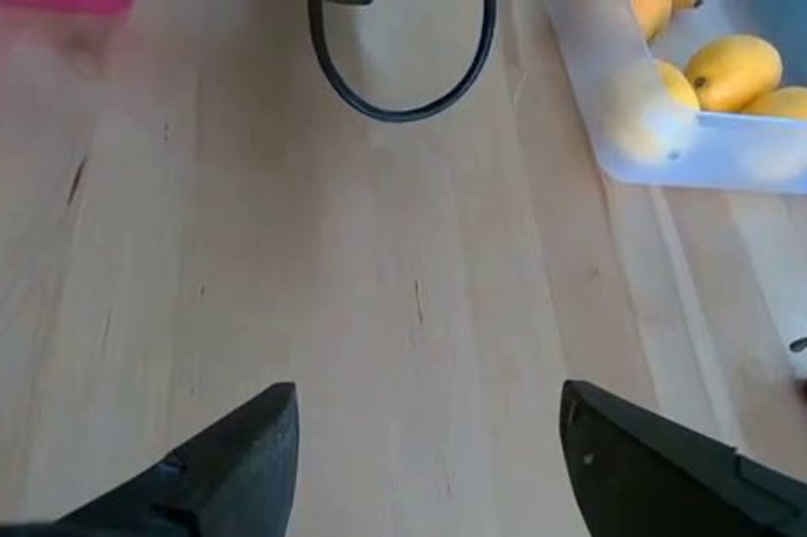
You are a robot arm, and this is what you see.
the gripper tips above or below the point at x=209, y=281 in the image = below
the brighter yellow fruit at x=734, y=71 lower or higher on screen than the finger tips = higher
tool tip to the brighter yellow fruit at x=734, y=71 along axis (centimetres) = 28.7
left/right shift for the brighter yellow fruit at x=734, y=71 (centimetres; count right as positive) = 21.4
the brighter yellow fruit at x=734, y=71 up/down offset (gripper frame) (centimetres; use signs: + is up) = 7.3
